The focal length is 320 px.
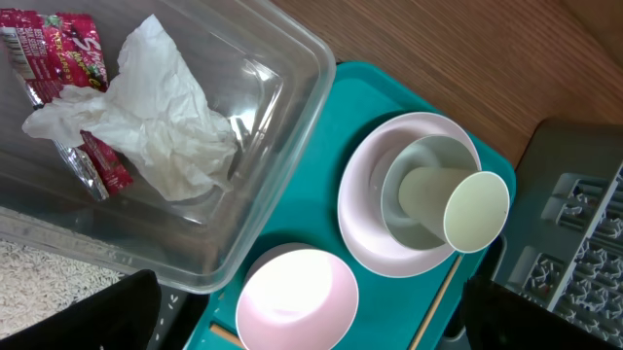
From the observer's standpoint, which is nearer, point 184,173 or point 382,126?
point 184,173

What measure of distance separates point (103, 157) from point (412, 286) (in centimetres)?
36.0

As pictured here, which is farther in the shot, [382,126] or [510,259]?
[510,259]

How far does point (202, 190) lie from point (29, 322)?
0.186 m

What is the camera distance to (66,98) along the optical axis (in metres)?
0.217

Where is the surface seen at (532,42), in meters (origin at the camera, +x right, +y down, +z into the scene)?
(0.277, -0.169, 0.394)

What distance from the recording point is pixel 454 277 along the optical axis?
414 mm

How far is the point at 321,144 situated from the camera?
12.78 inches

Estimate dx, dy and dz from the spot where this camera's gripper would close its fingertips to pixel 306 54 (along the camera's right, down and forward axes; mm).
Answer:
(-4, -118, 123)

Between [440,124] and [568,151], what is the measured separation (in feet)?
0.558

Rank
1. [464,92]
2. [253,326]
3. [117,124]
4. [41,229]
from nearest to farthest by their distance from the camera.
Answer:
[41,229], [117,124], [253,326], [464,92]

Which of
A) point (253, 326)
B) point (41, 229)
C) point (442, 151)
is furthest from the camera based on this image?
point (442, 151)

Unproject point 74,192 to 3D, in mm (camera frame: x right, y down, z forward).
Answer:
(-195, 13, 257)

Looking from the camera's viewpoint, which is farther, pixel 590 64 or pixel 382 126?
pixel 590 64

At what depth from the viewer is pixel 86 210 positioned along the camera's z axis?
25.6 cm

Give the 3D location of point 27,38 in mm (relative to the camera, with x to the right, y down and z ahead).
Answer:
(-190, -92, 209)

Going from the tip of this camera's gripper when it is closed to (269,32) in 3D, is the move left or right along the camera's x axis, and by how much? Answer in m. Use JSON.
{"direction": "left", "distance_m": 0.030}

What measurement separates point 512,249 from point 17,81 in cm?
52.0

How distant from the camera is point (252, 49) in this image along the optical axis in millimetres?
283

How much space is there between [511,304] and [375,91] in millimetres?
286

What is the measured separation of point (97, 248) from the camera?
7.42 inches

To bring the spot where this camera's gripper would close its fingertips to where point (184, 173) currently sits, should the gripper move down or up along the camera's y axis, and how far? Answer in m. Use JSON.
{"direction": "up", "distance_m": 0.036}

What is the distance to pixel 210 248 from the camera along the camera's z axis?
294 mm

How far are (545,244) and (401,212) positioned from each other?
17.2cm

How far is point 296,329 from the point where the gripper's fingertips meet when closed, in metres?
0.273

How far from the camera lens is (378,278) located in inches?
14.90

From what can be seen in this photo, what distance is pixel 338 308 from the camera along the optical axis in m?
0.330
